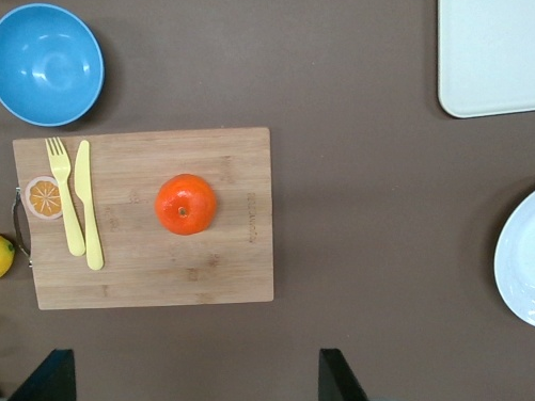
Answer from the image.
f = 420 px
Not the length, the width: how wide is the orange at (186,199)? roughly 0.073 m
Tell me how far into the scene the blue bowl sits, measured from the camera. roughly 0.507 m
